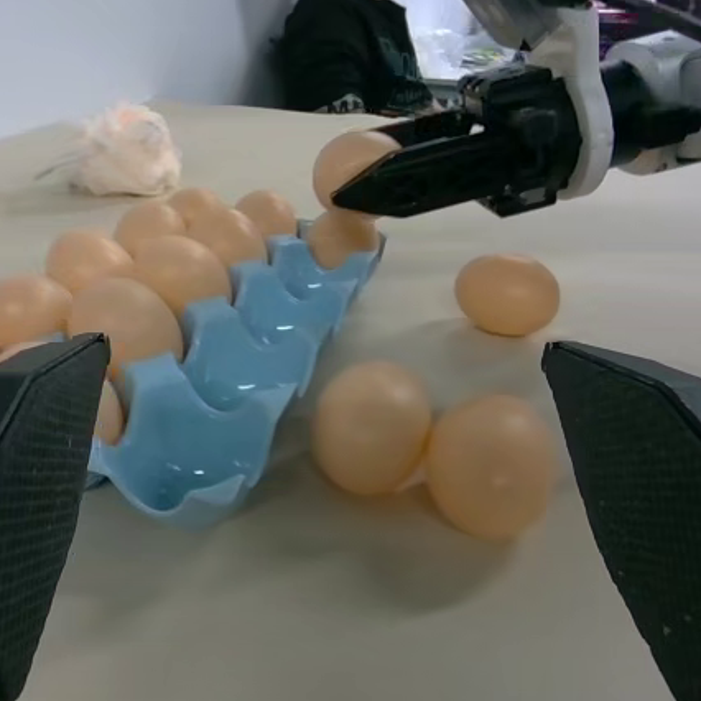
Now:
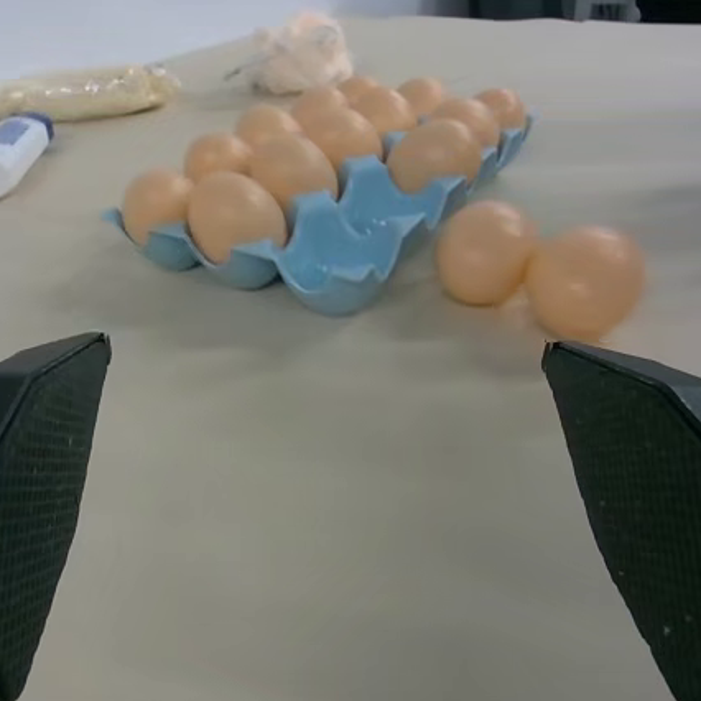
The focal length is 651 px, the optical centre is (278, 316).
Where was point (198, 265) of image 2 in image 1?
hidden
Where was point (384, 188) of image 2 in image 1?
[238, 339]
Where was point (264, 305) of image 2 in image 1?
[95, 514]
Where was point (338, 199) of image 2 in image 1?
[183, 360]
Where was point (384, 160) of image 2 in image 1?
[234, 302]
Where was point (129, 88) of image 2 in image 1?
out of view
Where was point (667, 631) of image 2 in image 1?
on the gripper
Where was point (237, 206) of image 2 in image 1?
hidden
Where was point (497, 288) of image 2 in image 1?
[394, 478]
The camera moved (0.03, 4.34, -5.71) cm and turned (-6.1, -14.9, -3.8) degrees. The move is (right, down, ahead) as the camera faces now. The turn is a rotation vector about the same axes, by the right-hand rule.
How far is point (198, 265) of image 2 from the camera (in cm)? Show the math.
Match in image 1: hidden, so can't triangulate
Depth by eye ≈ 31.6 cm
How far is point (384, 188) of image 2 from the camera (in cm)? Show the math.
Match in image 1: (238, 339)
Lens distortion: small
With the camera's turn undone = (238, 339) rotated by (6.1, 14.9, 3.8) degrees = (410, 272)
Shift in y = 272 - 188 = 84 px
Pixels from centre = 272 - 316 = -44 px
Depth = (focal length · move down - pixels from centre · move ahead) / shift = (651 · 4.34 - (-44) · (-5.71)) / 84 = (2825.34 - 251.24) / 84 = 2574.1 / 84 = 30.6 cm
